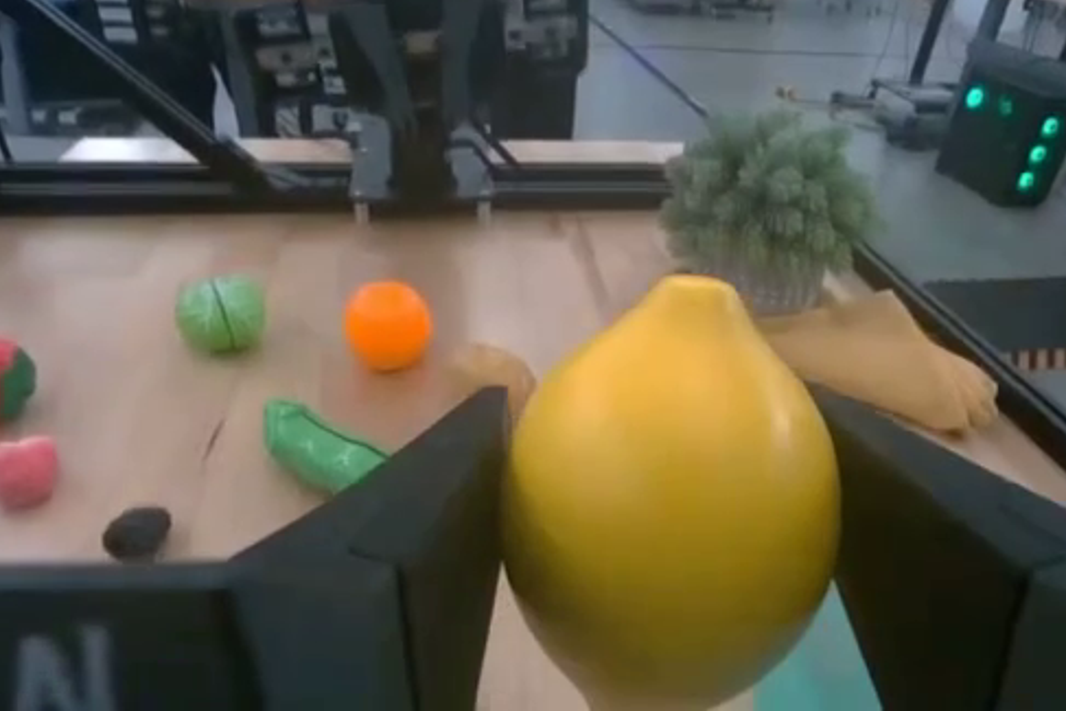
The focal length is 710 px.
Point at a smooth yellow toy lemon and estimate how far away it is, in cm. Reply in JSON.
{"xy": [673, 484], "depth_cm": 7.9}
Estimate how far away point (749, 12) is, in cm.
503.0
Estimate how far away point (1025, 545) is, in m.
0.06
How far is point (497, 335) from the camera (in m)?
0.49
